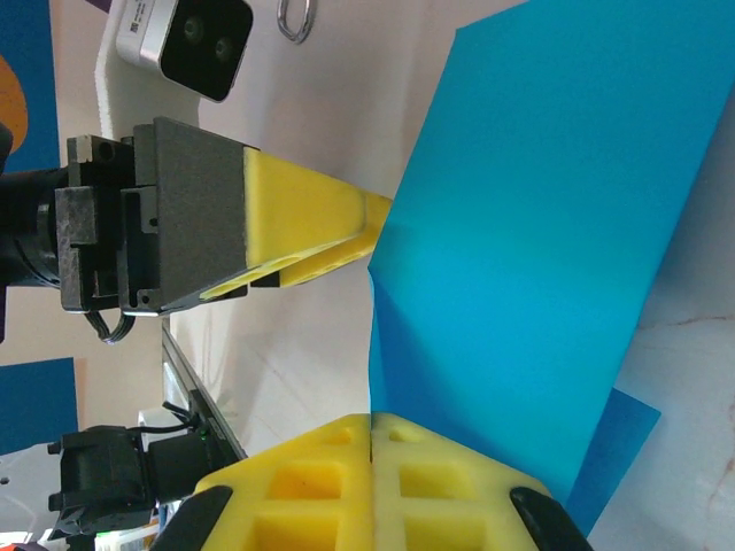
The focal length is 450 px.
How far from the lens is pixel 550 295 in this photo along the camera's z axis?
0.365ft

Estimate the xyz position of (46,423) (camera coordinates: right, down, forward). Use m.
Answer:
(-0.470, 0.218, 0.658)

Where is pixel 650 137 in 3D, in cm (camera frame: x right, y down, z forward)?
(6.6, -3.2, 10.3)

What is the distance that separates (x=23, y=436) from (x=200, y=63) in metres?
0.705

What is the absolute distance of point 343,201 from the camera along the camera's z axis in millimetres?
141

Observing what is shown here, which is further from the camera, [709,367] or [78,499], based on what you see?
[78,499]

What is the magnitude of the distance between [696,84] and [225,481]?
0.122 metres

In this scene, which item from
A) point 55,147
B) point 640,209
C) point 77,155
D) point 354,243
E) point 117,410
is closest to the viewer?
point 640,209

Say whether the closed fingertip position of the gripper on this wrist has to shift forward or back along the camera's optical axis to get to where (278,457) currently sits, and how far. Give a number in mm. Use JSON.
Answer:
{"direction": "back", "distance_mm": 22}

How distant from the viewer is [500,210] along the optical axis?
128 mm

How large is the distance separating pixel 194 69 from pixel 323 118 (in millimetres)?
91

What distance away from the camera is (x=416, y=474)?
7.2 centimetres

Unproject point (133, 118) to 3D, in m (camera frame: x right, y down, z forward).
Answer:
(-0.089, -0.060, 0.172)

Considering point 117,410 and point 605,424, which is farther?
point 117,410

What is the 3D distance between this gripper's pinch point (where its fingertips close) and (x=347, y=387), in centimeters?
16.1

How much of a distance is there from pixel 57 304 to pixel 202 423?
309mm

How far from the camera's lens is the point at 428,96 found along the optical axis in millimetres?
184

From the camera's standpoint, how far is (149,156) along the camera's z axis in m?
0.141

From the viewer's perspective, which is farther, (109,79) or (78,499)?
(78,499)

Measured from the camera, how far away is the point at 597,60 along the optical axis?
115 millimetres

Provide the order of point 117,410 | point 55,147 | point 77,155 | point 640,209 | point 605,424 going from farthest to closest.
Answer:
1. point 117,410
2. point 55,147
3. point 77,155
4. point 605,424
5. point 640,209

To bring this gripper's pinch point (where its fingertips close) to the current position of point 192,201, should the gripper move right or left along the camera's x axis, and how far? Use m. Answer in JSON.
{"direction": "left", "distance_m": 0.053}

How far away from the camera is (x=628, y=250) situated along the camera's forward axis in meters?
0.101

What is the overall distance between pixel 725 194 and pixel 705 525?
80mm

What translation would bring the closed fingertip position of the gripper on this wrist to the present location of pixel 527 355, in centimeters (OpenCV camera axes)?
(3.9, -1.4, 1.7)

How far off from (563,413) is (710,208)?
0.197ft

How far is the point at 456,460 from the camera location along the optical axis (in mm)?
71
